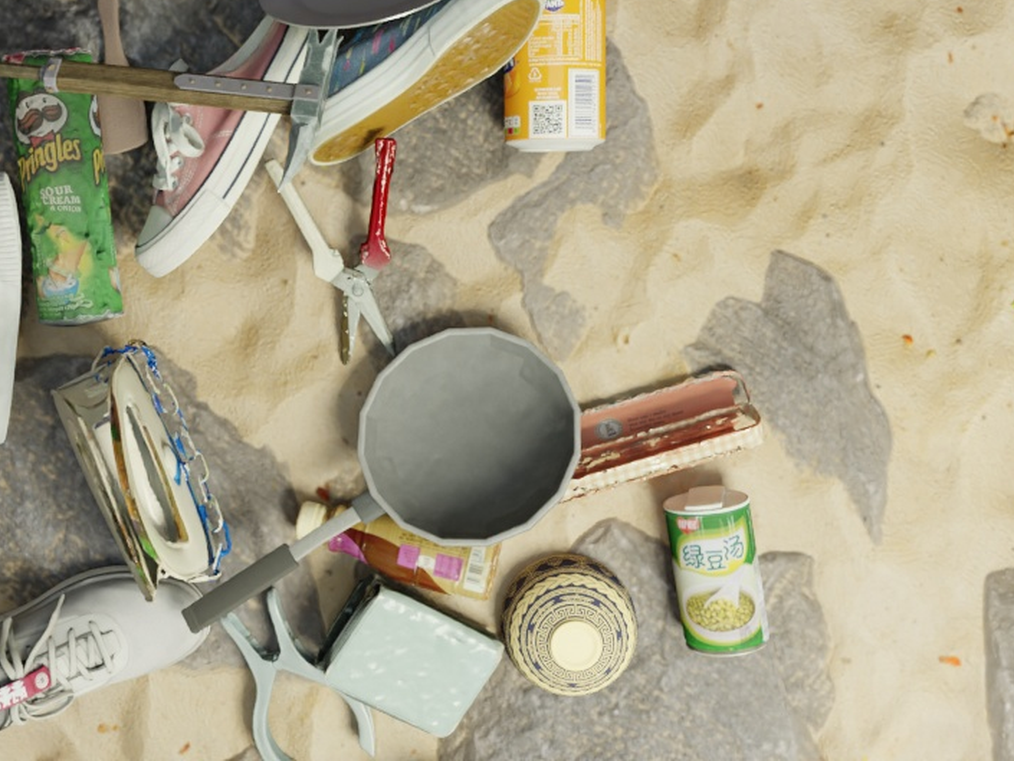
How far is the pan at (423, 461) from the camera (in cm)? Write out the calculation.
Edge pixels: (185, 609), (561, 498)
Real size across the line of sight ≈ 31.2 cm
Size in the image = √((561 - 185)² + (609 - 498)²) = 392 px
Focal length ≈ 1320 px
Depth = focal length · real size / size in the image = 1320 · 31.2 / 392 = 105.1 cm
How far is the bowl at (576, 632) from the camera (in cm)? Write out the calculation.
Edge pixels: (568, 551), (568, 696)
Real size across the line of sight ≈ 11.7 cm
Size in the image = 696 - 551 = 145 px
Depth = focal length · real size / size in the image = 1320 · 11.7 / 145 = 106.5 cm
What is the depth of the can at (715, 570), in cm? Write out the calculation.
Edge pixels: (700, 486), (728, 655)
Real size across the line of sight ≈ 13.7 cm
Size in the image = √((728 - 700)² + (655 - 486)²) = 171 px
Depth = focal length · real size / size in the image = 1320 · 13.7 / 171 = 105.8 cm
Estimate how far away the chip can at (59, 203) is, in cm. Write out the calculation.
Edge pixels: (36, 81), (66, 326)
Real size across the line of sight ≈ 20.0 cm
Size in the image = √((66 - 36)² + (326 - 81)²) = 247 px
Depth = focal length · real size / size in the image = 1320 · 20.0 / 247 = 106.9 cm
